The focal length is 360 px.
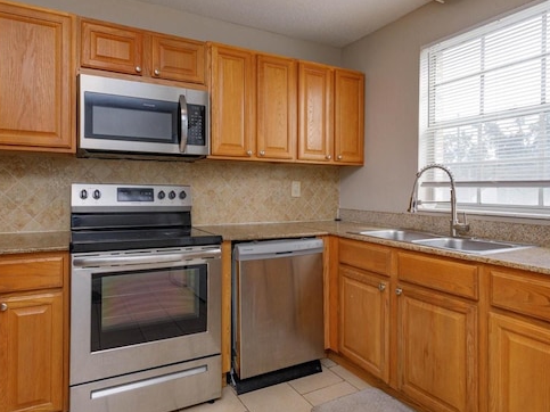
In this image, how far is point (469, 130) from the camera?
2.37 m

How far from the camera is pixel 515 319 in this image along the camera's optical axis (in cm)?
152

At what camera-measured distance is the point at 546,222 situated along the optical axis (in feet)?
6.39

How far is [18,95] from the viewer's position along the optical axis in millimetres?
1776

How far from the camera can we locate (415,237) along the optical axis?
94.1 inches

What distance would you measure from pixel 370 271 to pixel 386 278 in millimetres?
125

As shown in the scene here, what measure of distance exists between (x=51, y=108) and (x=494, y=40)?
2554 mm

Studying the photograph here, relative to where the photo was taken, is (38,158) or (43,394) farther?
(38,158)

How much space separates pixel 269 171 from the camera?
2974mm

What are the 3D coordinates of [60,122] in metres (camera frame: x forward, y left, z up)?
(1.88, 1.17, 0.46)

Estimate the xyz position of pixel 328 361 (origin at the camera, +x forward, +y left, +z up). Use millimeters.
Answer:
(2568, -367, -1088)

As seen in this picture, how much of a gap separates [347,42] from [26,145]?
2626 millimetres

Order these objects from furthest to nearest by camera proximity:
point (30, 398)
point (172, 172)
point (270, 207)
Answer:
point (270, 207) > point (172, 172) > point (30, 398)

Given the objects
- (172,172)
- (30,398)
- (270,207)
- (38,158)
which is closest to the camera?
(30,398)

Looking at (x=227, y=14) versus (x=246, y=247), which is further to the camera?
(x=227, y=14)

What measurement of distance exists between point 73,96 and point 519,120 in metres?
2.48

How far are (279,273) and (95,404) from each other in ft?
3.88

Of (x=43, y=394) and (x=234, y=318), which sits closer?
(x=43, y=394)

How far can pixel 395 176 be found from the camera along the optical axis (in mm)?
2813

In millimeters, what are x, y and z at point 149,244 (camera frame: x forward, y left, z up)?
(1810, 648, -196)

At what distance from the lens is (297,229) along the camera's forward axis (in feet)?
8.30

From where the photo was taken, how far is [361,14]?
265 cm

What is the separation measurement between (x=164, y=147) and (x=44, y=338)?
118 cm
